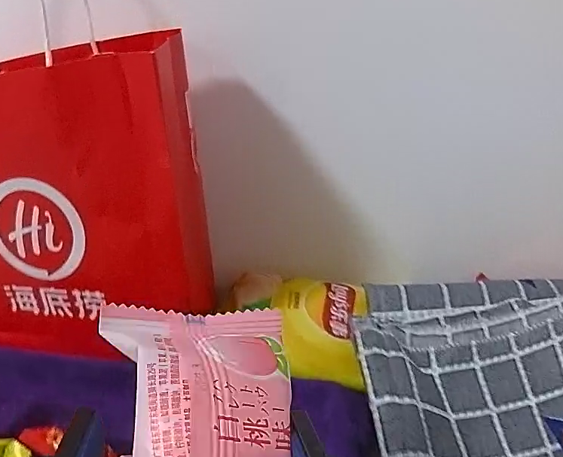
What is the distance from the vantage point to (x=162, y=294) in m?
0.316

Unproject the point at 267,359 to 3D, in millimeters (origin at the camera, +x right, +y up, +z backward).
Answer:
(-3, -35, -120)

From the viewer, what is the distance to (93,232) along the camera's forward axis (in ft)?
0.966

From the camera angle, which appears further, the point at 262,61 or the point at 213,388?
the point at 262,61

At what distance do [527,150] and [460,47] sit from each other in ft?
0.386

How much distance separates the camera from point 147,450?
0.094 metres

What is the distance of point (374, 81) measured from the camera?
1.235ft

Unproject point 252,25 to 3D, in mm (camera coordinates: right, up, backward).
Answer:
(-17, 166, -354)

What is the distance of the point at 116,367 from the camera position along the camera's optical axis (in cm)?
34.1

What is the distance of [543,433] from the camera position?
29.5cm

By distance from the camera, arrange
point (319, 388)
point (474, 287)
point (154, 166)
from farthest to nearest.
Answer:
point (474, 287) > point (319, 388) > point (154, 166)

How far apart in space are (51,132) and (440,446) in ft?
1.061

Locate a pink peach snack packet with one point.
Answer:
(220,431)

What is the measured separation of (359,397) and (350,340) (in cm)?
5.4

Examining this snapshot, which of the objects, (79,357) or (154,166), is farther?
(79,357)

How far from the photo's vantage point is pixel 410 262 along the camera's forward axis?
45.1 cm

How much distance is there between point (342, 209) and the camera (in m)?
0.427

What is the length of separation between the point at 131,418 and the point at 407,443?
0.209 metres

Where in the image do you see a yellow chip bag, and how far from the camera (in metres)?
(318, 333), 0.373 metres
